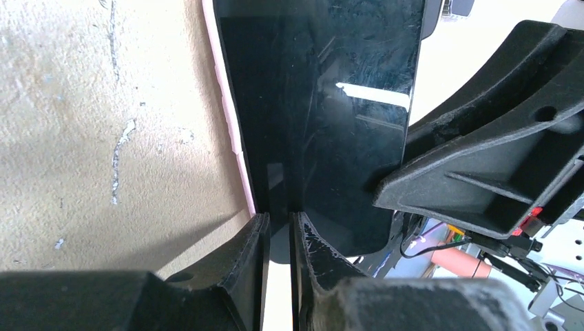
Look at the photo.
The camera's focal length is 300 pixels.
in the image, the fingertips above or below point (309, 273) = above
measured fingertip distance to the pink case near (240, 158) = 36 mm
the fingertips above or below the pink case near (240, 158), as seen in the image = below
